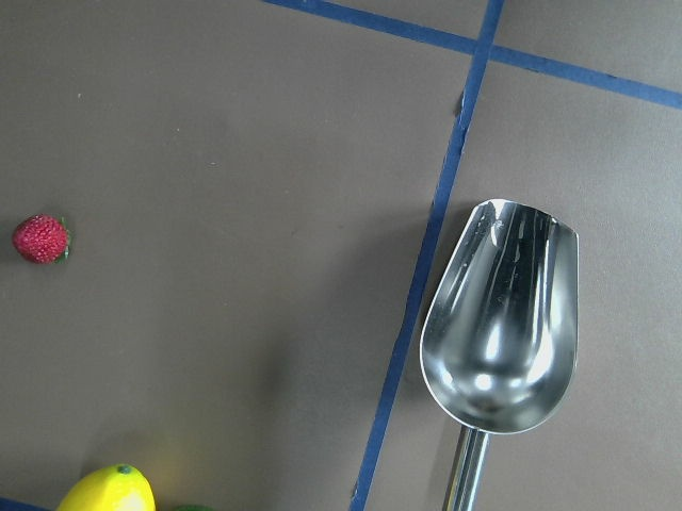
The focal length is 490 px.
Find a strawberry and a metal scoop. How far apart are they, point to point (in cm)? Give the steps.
Strawberry: at (42, 237), depth ~ 31.7 cm
Metal scoop: at (502, 318), depth ~ 31.0 cm
Difference across the image ~ 29.8 cm
Depth difference = 31.7 - 31.0 = 0.7 cm
Straight-line distance = sqrt(difference across the image**2 + depth difference**2) = sqrt(29.8**2 + 0.7**2) = 29.8 cm
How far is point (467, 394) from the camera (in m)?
0.31
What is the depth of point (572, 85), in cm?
32.7
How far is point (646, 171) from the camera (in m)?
0.33
